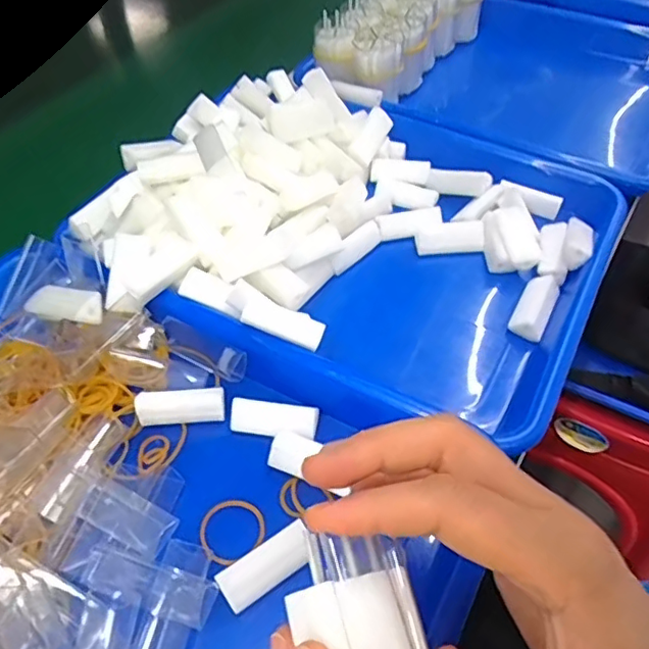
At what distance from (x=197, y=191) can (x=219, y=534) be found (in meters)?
0.206

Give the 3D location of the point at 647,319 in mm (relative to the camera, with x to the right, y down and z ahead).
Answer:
(381, -5, 689)

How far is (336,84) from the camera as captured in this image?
1.619 ft

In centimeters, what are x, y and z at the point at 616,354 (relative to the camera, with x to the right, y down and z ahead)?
(34.5, 3.6, 69.0)

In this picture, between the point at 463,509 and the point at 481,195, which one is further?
the point at 481,195

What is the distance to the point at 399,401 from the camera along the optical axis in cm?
30.2

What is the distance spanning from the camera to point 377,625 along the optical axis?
0.572 ft

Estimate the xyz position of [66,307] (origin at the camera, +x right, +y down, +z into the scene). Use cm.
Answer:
(-13.9, -0.9, 31.6)

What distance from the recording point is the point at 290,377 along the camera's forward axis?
0.325m

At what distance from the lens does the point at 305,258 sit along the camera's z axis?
37.1 cm

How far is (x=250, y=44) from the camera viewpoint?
130.1 cm

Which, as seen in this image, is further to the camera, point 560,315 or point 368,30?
point 368,30

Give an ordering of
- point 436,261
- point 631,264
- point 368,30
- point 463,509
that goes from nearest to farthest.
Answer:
1. point 463,509
2. point 436,261
3. point 368,30
4. point 631,264

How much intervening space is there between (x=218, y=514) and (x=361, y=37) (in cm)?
39.2

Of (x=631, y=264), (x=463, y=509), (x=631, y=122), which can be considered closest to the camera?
(x=463, y=509)

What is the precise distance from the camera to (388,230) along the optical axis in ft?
1.356

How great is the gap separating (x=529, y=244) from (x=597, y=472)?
0.408 meters

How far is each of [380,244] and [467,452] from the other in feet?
0.799

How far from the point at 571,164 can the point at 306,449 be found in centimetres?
29.7

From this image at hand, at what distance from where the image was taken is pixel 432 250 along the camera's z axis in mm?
406

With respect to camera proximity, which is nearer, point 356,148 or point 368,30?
point 356,148

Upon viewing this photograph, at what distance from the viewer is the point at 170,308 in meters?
0.344

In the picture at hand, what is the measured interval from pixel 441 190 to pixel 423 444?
29.4 cm
